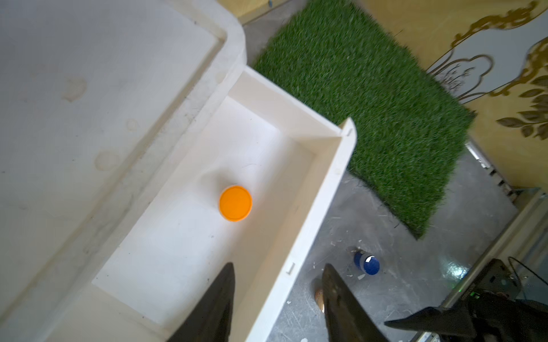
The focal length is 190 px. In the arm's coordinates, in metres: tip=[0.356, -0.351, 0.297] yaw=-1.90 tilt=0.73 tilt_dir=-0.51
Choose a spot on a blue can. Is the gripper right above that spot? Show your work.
Blue can: pixel (366, 261)
Spot straight below the gripper: (259, 243)
Offset right in the picture ≈ 0.203 m
Offset up in the picture ≈ -0.048 m
Picture right, in the arm's axes = (cos(yaw), sin(yaw)) = (cos(-1.90), sin(-1.90)) = (-0.323, -0.946)
Picture up, in the arm's axes = (-sin(yaw), cos(yaw)) = (0.946, -0.323)
Move = offset right * picture right + offset up * picture up = 0.203 * (-0.323, -0.946) + (-0.048) * (0.946, -0.323) = (-0.111, -0.177) m
Goal = tip + move = (0.356, -0.351) + (-0.111, -0.177) = (0.245, -0.528) m
Length of the move = sqrt((-0.111)^2 + (-0.177)^2) = 0.209 m
Lined up (within 0.02 m)? 0.209 >= 0.02, so no
